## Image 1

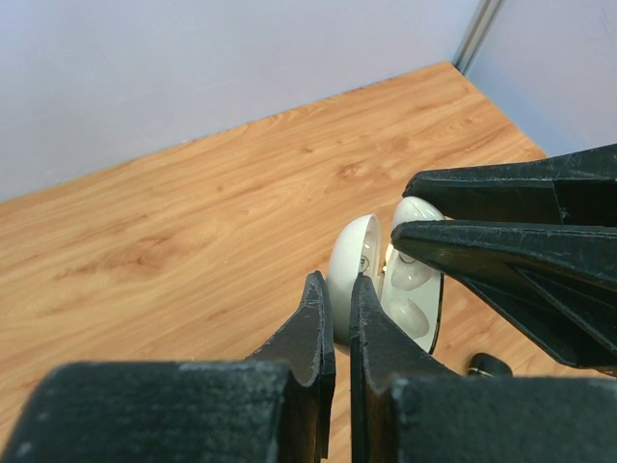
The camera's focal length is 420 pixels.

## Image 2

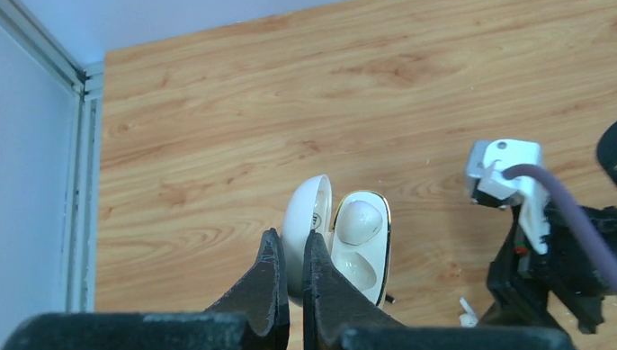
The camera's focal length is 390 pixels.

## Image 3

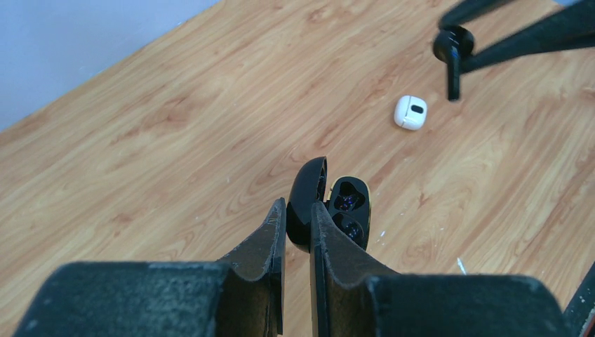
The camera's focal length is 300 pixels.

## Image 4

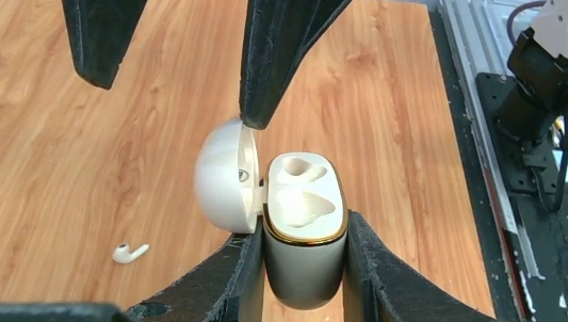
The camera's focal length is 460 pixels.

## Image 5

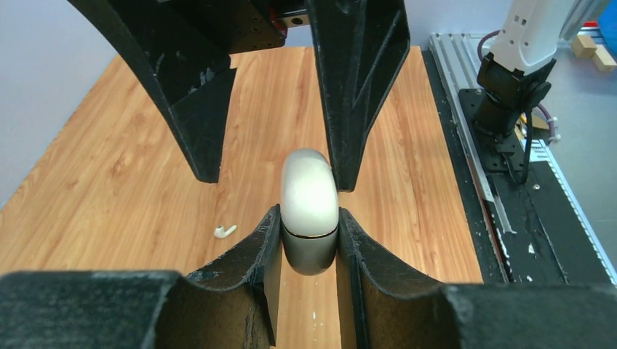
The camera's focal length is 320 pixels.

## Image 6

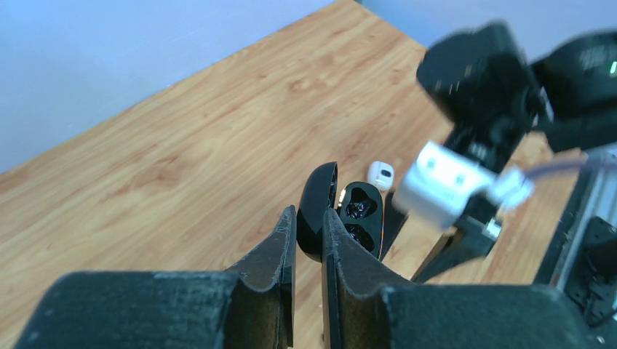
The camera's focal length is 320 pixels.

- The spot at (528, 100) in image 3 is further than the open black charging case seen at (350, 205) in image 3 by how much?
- Along the optical axis, the spot at (528, 100) in image 3 is offset behind the open black charging case seen at (350, 205) in image 3 by 32.6 centimeters.
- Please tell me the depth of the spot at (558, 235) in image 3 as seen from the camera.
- The z-distance from the camera to the spot at (558, 235) in image 3 is 39.6 centimeters.
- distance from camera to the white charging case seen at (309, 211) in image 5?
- The scene depth at the white charging case seen at (309, 211) in image 5 is 11.2 centimeters.
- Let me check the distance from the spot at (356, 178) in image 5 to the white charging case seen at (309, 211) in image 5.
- The distance of the spot at (356, 178) in image 5 from the white charging case seen at (309, 211) in image 5 is about 3.6 centimeters.
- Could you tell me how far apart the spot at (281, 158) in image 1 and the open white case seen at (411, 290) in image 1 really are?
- Measured in 3D, the distance from the spot at (281, 158) in image 1 to the open white case seen at (411, 290) in image 1 is 51.4 centimeters.
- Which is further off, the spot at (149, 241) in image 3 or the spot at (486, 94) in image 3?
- Of the spot at (149, 241) in image 3 and the spot at (486, 94) in image 3, the camera is farther from the spot at (486, 94) in image 3.
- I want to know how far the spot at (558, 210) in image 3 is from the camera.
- The camera is separated from the spot at (558, 210) in image 3 by 40.9 centimeters.
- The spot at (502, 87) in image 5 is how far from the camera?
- The z-distance from the camera to the spot at (502, 87) in image 5 is 44.8 centimeters.
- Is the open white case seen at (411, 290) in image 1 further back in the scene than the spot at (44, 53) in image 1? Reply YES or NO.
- NO
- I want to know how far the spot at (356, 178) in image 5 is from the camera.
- The camera is separated from the spot at (356, 178) in image 5 by 13.9 centimeters.
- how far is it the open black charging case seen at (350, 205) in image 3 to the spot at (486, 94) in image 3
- Going straight from the open black charging case seen at (350, 205) in image 3 to the spot at (486, 94) in image 3 covers 45.0 centimeters.
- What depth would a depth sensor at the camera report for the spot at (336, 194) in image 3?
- Measured from the camera, the spot at (336, 194) in image 3 is 15.8 centimeters away.
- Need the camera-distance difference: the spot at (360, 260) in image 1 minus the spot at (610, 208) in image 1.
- The spot at (360, 260) in image 1 sits deeper in the scene than the spot at (610, 208) in image 1, by 3.6 centimeters.
